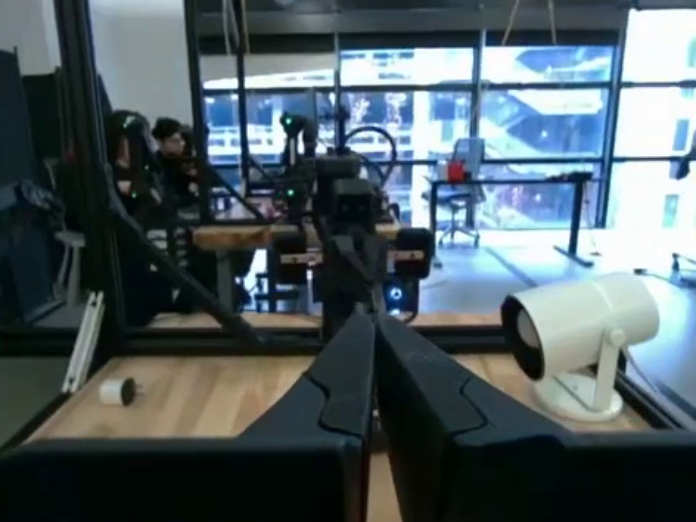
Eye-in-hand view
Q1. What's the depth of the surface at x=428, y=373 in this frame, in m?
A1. 0.076 m from the camera.

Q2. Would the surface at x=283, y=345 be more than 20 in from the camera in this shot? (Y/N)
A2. Y.

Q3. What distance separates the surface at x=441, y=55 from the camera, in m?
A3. About 4.041 m.

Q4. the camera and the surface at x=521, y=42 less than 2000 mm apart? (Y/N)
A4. N.

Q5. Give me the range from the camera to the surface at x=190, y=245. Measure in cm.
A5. Looks like 178.0 cm.

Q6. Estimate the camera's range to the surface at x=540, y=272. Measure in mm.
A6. Maybe 3607 mm.

